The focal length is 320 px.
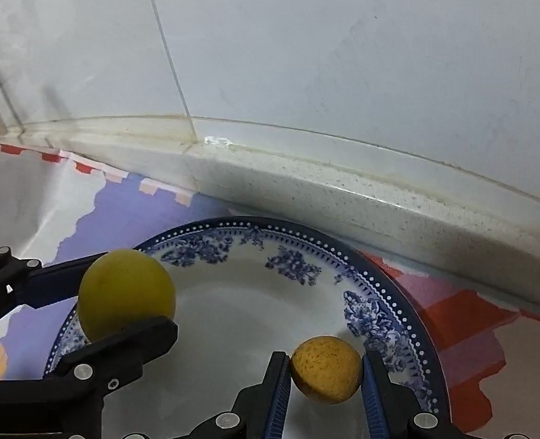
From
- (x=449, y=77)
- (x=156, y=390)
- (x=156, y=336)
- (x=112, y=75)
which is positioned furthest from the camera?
(x=112, y=75)

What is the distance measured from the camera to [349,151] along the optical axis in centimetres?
14.7

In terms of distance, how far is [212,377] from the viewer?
5.40 inches

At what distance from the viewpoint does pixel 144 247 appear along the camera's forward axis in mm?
191

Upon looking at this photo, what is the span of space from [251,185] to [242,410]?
0.421 feet

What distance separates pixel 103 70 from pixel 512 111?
259 millimetres

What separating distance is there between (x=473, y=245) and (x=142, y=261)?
149 mm

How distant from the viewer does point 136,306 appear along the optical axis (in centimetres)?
12.2

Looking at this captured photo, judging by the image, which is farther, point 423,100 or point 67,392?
point 423,100

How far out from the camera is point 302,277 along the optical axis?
0.516ft

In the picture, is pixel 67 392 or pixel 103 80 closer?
pixel 67 392

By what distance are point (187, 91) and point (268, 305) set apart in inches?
5.26

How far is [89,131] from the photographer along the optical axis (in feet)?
0.92

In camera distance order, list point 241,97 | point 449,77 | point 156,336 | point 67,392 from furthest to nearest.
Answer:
1. point 241,97
2. point 156,336
3. point 449,77
4. point 67,392

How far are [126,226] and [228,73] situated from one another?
13.5cm

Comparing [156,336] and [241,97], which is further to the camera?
[241,97]

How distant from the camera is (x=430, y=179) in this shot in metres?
0.13

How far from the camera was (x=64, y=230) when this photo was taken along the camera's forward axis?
0.838 feet

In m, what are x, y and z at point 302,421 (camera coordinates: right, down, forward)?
(0.011, 0.084, 0.114)

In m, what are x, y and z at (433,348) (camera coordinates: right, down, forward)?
(0.067, 0.053, 0.112)

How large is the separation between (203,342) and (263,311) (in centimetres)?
3.5

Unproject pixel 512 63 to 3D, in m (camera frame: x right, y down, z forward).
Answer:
(0.077, -0.058, 0.075)

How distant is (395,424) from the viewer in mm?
66
